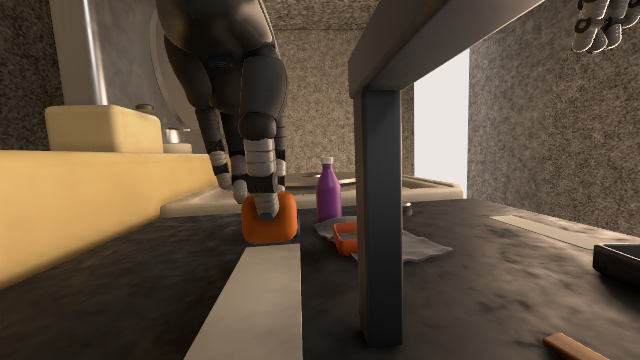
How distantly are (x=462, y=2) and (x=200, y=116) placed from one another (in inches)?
10.58

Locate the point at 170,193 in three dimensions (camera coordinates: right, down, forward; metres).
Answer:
(-0.551, 0.050, 0.885)

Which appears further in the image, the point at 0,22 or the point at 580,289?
the point at 0,22

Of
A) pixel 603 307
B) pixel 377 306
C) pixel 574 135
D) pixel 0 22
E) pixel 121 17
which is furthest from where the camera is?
pixel 574 135

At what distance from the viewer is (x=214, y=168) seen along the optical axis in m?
0.299

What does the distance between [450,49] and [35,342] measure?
0.468 metres

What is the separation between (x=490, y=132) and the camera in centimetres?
316.7

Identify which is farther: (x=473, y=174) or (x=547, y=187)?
(x=473, y=174)

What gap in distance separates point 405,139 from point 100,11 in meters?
2.960

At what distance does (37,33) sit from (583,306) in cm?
203.3

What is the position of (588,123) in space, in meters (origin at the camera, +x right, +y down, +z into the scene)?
(2.350, -0.495, 2.100)

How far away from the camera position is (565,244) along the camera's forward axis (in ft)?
1.476

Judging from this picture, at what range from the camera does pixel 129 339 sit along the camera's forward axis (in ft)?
0.844

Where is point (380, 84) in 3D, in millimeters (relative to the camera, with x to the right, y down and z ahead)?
(47, -75, 187)

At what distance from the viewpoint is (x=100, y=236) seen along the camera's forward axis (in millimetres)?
568

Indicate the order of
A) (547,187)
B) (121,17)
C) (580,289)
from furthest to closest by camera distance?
1. (547,187)
2. (121,17)
3. (580,289)

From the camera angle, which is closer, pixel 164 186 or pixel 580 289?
pixel 580 289

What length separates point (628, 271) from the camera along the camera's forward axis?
12.08 inches

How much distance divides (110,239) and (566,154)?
3356 mm

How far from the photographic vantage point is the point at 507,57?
2.857 m

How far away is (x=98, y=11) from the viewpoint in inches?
28.49

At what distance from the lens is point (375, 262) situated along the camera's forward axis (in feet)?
0.722

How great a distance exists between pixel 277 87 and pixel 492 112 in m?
3.781
